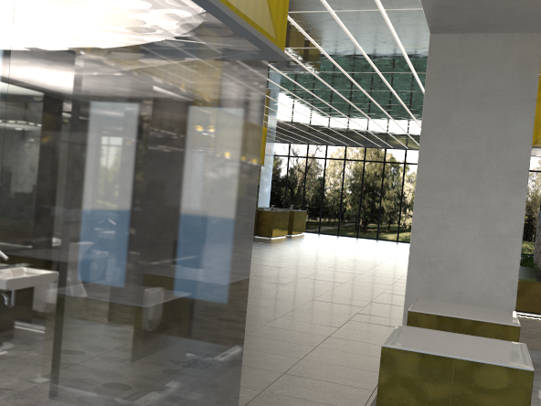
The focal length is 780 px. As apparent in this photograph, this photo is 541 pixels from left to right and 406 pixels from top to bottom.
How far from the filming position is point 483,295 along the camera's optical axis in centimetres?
1379

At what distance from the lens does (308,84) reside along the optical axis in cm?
2492

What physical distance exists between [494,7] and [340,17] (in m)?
3.90

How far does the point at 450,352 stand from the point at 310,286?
14.6m

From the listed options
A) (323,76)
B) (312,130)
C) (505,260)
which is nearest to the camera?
(505,260)

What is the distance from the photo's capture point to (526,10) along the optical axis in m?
12.2

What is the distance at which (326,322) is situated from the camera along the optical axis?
16.6 metres

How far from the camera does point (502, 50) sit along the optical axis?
13.8 m

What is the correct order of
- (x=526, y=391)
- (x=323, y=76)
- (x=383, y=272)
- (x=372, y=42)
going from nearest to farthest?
(x=526, y=391) → (x=372, y=42) → (x=323, y=76) → (x=383, y=272)

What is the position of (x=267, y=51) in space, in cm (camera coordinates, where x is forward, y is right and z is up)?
(757, -4, 142)

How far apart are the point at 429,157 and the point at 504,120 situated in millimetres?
1235

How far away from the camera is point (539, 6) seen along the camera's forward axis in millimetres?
11928

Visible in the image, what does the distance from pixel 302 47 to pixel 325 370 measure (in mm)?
8964

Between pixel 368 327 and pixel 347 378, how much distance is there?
16.1 ft

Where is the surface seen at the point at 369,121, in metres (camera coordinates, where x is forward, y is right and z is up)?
(35.60, 4.04, 3.51)

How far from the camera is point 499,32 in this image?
539 inches

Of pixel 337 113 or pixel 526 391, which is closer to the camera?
pixel 526 391

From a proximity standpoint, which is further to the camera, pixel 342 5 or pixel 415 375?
pixel 342 5

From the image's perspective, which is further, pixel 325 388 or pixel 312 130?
pixel 312 130

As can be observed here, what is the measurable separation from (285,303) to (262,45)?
12.1m

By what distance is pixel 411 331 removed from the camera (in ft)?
30.1

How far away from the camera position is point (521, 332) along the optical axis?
18.5 meters

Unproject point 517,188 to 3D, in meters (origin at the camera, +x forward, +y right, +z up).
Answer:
(13.69, 3.75, 0.22)
